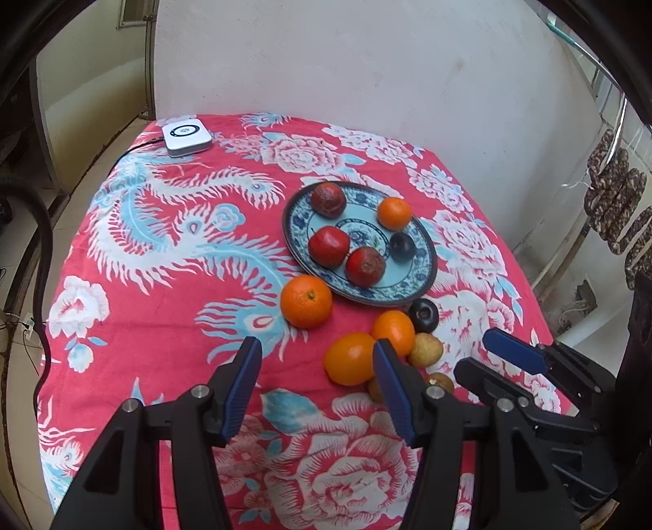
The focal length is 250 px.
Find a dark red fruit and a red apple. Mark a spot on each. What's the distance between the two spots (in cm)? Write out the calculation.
Dark red fruit: pixel (365, 266), depth ~ 17.6 cm
Red apple: pixel (329, 244), depth ~ 17.7 cm
Offset across the image ~ 3.0 cm
Depth offset = 17.7 - 17.6 = 0.1 cm
Straight-line distance = sqrt(offset across the image**2 + depth offset**2) = sqrt(3.0**2 + 0.1**2) = 3.0 cm
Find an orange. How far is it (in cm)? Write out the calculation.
Position in the image: (306, 297)
Opposite edges: (306, 274), (306, 328)
Apparent size = 328 - 274 = 54 px
Physical size ~ 3.4 cm
Distance = focal length * physical size / apparent size = 250 * 3.4 / 54 = 15.7 cm
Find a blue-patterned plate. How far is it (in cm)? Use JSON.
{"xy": [404, 282], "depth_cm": 20.6}
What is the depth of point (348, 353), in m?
0.136
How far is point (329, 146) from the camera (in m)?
0.335
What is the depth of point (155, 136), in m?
0.270
